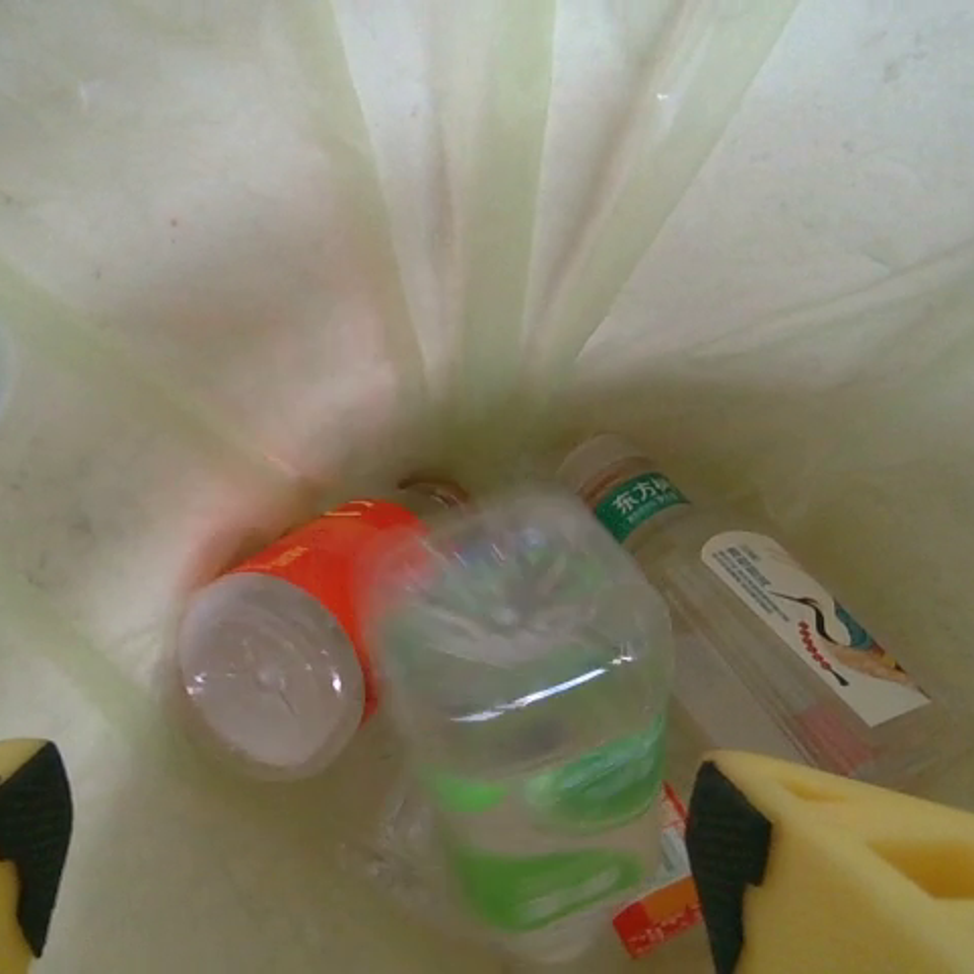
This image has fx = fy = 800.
A card covers exactly one half of the image, right or left. Which half must it be if the orange-labelled bottle at pixel (287, 650) is showing?
=> right
If the white-labelled bottle at pixel (751, 609) had been mistakenly moved to exactly where the orange-labelled bottle at pixel (287, 650) is, which way would it need to go back in the image, right or left?
=> right
From the camera's perspective, if the gripper moves sideways to knock the white-labelled bottle at pixel (751, 609) aside, is the gripper side farthest from the white-labelled bottle at pixel (751, 609) its right or left?
=> left
